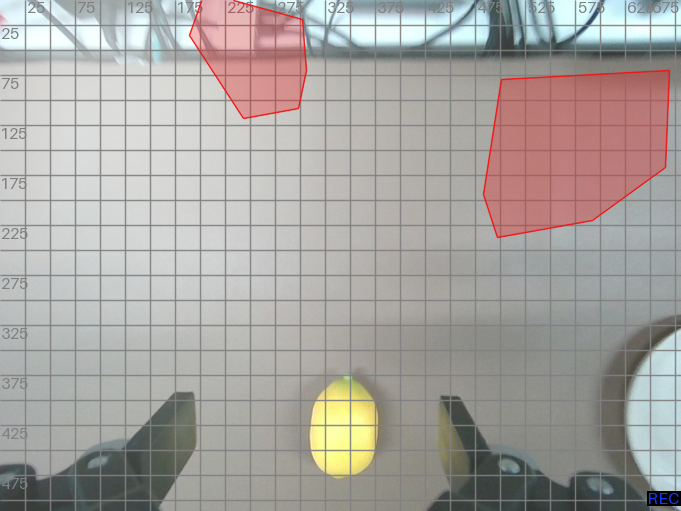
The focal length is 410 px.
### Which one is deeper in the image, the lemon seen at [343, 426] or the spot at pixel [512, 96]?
The spot at pixel [512, 96] is more distant.

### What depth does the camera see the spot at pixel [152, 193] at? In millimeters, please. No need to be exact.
Somewhere near 417 millimetres.

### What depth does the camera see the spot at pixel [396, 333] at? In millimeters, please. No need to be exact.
Somewhere near 411 millimetres.

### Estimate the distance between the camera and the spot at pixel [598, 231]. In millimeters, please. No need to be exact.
409 millimetres.

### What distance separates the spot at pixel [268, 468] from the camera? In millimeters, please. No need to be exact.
Looks like 411 millimetres.

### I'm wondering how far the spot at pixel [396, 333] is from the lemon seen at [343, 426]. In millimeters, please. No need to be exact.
Approximately 104 millimetres.

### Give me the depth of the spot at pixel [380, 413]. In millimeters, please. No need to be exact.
Roughly 410 millimetres.

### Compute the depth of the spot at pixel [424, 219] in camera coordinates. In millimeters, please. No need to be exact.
It's roughly 412 millimetres from the lens.

